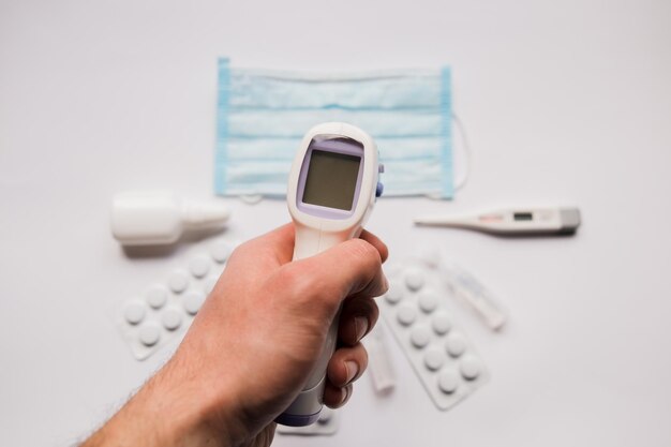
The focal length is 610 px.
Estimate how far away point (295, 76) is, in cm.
45.7
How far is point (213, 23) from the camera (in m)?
0.468
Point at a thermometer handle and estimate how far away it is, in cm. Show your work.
Location: (318, 374)
Endpoints: (306, 423), (321, 231)
Span in pixels = √((321 − 306)² + (423 − 231)²) = 193 px
Actual span ≈ 10.2 cm
Distance from the camera = focal length × actual span / span in pixels = 610 × 10.2 / 193 = 32.2 cm
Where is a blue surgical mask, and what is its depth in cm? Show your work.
Location: (332, 98)
Endpoints: (219, 125), (450, 125)
Span in pixels = 450 − 219 = 231 px
Actual span ≈ 17.2 cm
Distance from the camera = focal length × actual span / span in pixels = 610 × 17.2 / 231 = 45.4 cm
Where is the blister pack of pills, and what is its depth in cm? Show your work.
Location: (431, 333)
Endpoints: (398, 264), (462, 399)
Span in pixels = √((462 − 398)² + (399 − 264)²) = 149 px
Actual span ≈ 10.6 cm
Distance from the camera = focal length × actual span / span in pixels = 610 × 10.6 / 149 = 43.4 cm
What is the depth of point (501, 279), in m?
0.440
